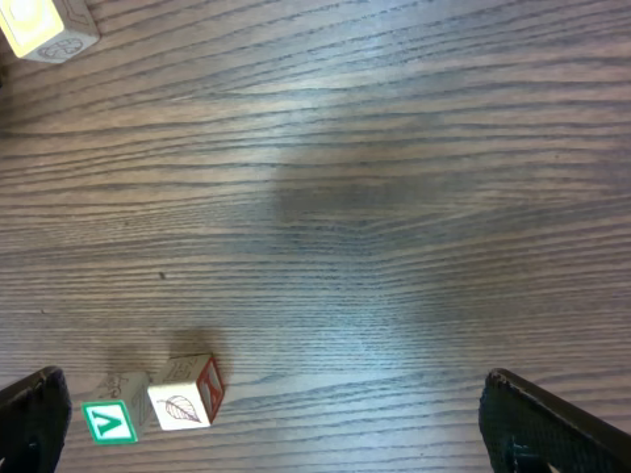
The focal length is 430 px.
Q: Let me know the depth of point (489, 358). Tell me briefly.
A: The distance between the lens and point (489, 358) is 0.239 m.
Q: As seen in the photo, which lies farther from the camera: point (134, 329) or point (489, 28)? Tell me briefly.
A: Measured from the camera, the farther of point (134, 329) and point (489, 28) is point (134, 329).
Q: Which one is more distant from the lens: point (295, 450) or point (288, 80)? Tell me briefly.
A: Of point (295, 450) and point (288, 80), the one with the larger depth is point (295, 450).
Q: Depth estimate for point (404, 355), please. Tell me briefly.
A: The estimated depth of point (404, 355) from the camera is 0.244 m.
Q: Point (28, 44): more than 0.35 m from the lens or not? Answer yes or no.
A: no
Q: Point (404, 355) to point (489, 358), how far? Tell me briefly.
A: The 3D distance between point (404, 355) and point (489, 358) comes to 0.044 m.
